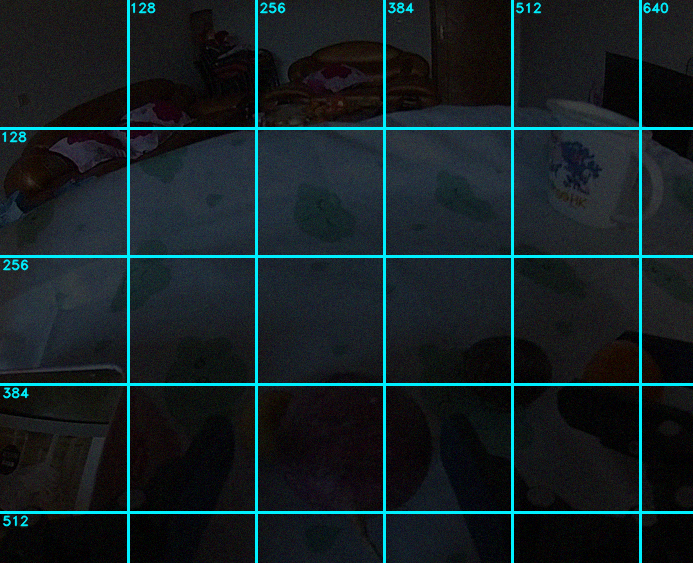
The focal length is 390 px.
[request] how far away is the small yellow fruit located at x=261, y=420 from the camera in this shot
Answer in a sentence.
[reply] It's roughly 13.6 cm from the lens.
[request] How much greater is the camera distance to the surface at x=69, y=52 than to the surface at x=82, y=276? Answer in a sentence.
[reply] It's 173.5 cm farther away.
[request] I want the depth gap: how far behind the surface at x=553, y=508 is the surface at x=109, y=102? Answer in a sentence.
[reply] The gap is 224.0 cm.
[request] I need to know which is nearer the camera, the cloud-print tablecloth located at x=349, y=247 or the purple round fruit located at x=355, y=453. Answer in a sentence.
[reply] The closer one is the purple round fruit.
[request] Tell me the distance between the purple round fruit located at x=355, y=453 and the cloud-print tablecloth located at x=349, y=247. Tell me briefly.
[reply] Somewhere around 18.2 cm.
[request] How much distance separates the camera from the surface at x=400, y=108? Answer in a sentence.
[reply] I'd estimate 292.0 cm.
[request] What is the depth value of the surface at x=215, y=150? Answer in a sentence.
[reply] I'd estimate 30.0 cm.
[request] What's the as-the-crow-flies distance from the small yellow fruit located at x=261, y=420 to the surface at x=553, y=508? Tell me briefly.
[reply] ~10.7 cm
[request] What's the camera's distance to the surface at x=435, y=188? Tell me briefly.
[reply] 32.5 cm.
